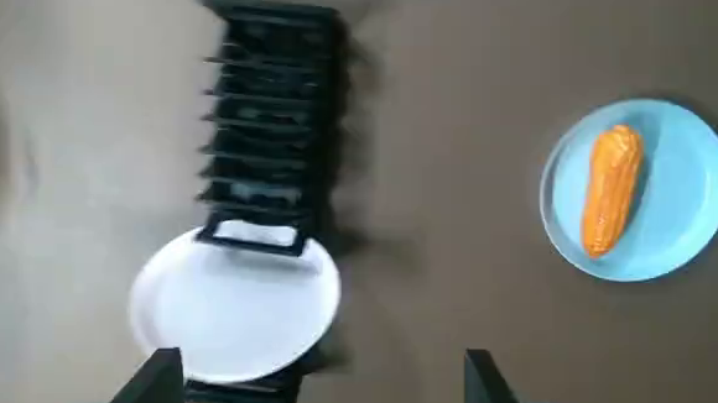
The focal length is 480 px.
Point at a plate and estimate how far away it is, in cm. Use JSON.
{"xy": [682, 193], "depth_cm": 48.9}
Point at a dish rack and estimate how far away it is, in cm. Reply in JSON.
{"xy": [279, 90], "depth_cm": 46.1}
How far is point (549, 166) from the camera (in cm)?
48.9
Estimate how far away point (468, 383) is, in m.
0.133
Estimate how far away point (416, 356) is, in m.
0.544
